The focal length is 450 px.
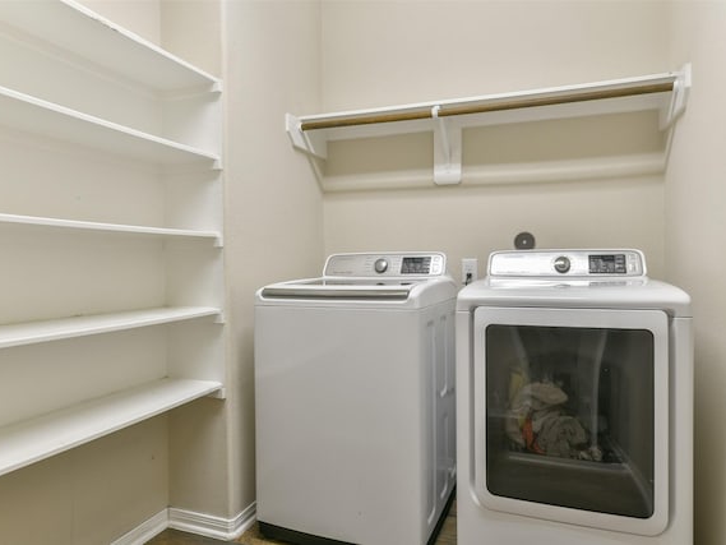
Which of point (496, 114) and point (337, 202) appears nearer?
point (496, 114)

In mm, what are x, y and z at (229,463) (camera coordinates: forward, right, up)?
(1799, -524, -751)

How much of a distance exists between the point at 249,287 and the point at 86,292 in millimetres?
573

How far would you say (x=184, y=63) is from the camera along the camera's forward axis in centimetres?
160

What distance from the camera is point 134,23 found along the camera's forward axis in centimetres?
176

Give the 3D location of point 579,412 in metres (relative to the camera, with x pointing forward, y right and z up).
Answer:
(1.37, 0.66, -0.43)

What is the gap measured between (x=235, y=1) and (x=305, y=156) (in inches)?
30.1

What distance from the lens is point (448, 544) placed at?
1719 mm

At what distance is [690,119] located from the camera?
1594 millimetres

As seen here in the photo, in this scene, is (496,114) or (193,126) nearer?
(193,126)

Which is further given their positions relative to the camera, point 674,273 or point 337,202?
point 337,202

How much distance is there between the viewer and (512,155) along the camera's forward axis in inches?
88.6

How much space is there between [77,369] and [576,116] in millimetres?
2316

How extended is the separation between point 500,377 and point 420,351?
0.27 m

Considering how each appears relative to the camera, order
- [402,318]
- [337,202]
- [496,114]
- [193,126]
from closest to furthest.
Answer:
[402,318], [193,126], [496,114], [337,202]

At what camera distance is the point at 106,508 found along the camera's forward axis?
164cm

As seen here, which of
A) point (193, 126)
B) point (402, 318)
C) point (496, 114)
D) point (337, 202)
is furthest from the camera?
point (337, 202)

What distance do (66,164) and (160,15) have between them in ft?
2.61

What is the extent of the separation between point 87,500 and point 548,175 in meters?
2.31

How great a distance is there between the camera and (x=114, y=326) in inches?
54.2

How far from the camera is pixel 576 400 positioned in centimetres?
138

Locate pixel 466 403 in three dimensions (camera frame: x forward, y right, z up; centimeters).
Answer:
(143, 33, -42)

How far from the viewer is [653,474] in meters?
1.25
